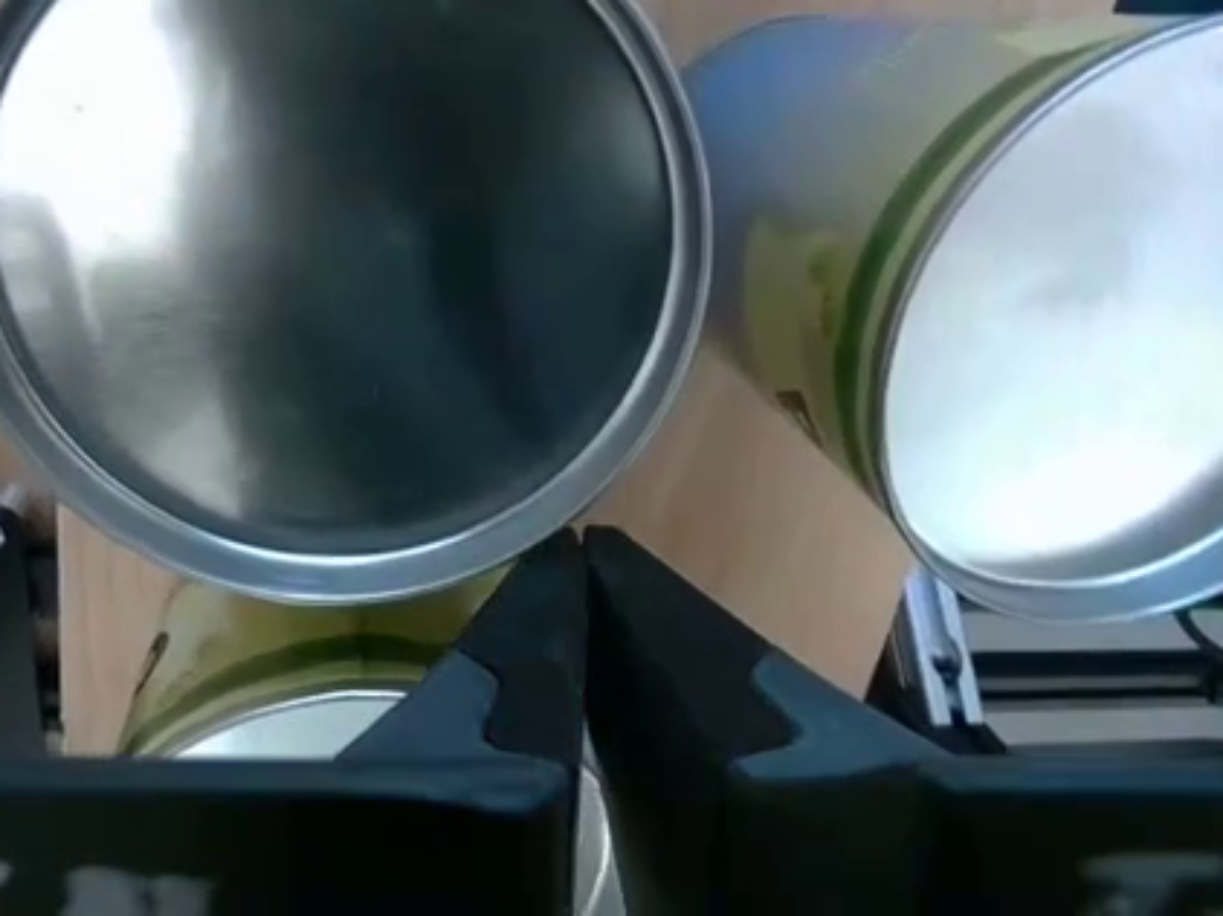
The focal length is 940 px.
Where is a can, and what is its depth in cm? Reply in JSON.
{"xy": [1062, 236], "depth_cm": 9.6}
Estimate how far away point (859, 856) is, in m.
0.04
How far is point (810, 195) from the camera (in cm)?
11.6
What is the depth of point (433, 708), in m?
0.06
